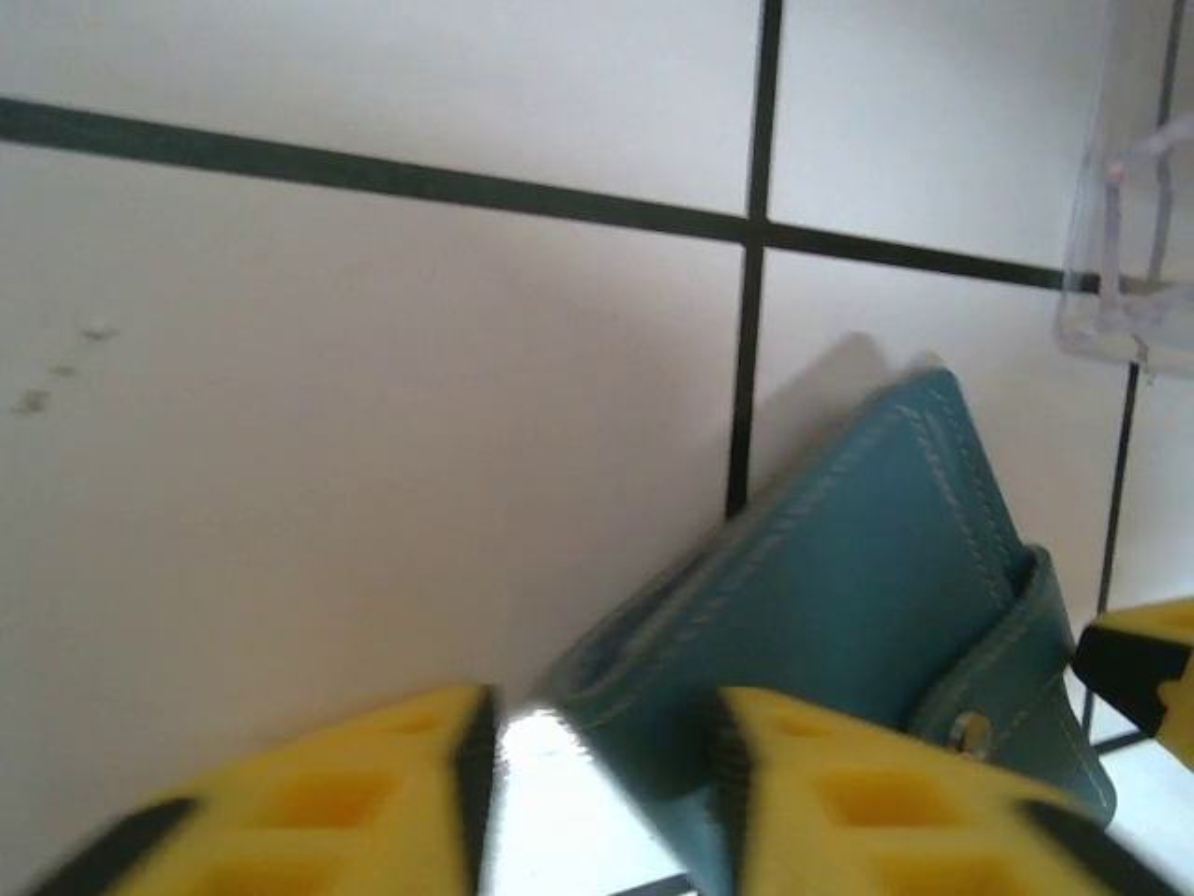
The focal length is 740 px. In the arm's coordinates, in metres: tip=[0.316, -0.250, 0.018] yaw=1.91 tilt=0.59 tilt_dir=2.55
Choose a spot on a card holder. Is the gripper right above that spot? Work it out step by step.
Card holder: pixel (877, 598)
Spot straight below the gripper: (604, 721)
Error right in the image: about 0.043 m
Error up in the image: about 0.010 m
Image right, in the arm's axes = (cos(yaw), sin(yaw)) = (cos(1.91), sin(1.91)) = (-0.333, 0.943)
Image up, in the arm's axes = (-sin(yaw), cos(yaw)) = (-0.943, -0.333)
Move = error right * image right + error up * image up = 0.043 * (-0.333, 0.943) + 0.010 * (-0.943, -0.333) = (-0.024, 0.037) m
Target = tip + move = (0.316, -0.250) + (-0.024, 0.037) = (0.292, -0.213) m
Distance to move = sqrt((-0.024)^2 + 0.037^2) = 0.044 m
Lined up (within 0.02 m)? 0.044 >= 0.02, so no
